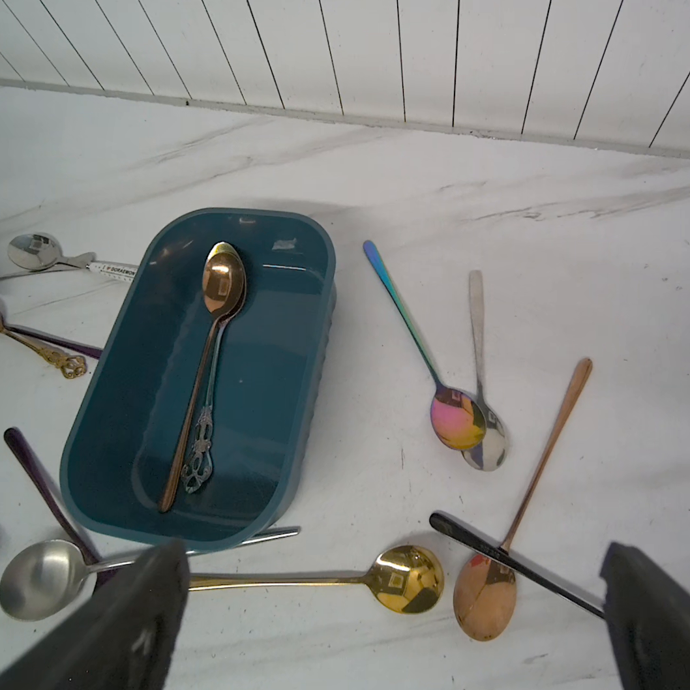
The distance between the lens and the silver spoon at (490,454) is 335 mm.
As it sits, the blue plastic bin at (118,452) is 65 mm tall.
